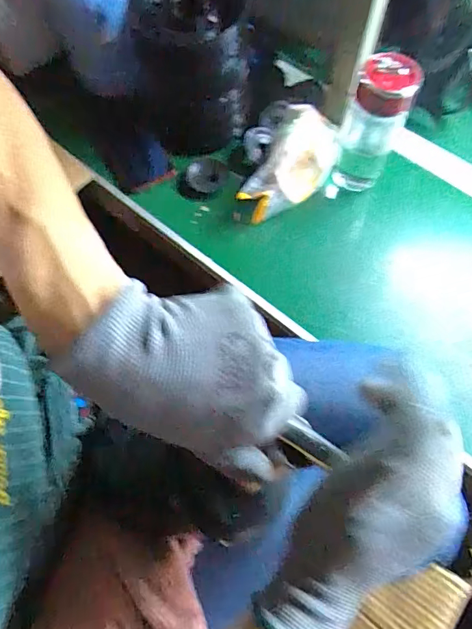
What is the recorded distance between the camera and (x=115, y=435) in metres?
0.407

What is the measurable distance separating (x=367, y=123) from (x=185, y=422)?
19.33 inches

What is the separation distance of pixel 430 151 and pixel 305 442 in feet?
1.887

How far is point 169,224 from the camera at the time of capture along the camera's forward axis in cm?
63.8

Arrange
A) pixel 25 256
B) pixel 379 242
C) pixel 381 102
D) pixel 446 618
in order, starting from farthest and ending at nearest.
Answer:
pixel 379 242, pixel 381 102, pixel 446 618, pixel 25 256

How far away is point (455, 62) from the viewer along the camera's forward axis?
2.110ft

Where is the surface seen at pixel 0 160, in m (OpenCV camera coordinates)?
(-0.120, -0.079, 0.223)

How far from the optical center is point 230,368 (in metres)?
0.215

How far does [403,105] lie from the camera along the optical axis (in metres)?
0.505

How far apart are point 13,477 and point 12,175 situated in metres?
0.191

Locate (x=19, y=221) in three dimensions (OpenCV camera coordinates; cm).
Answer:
(-10.9, -4.6, 21.9)

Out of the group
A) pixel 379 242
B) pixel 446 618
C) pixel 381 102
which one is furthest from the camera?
pixel 379 242

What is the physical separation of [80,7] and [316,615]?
78.0 cm

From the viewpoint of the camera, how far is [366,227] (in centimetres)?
63.6

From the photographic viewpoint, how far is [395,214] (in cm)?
63.8

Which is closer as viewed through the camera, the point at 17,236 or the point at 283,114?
the point at 17,236

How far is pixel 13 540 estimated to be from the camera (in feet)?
0.912

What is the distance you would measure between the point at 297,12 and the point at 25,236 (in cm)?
75.6

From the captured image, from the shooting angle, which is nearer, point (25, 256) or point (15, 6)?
point (25, 256)

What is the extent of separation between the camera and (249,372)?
0.216 meters

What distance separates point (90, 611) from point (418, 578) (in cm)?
36.0

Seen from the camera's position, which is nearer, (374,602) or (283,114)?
(374,602)

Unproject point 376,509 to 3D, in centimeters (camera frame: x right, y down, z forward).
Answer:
(7.2, 10.0, 22.5)
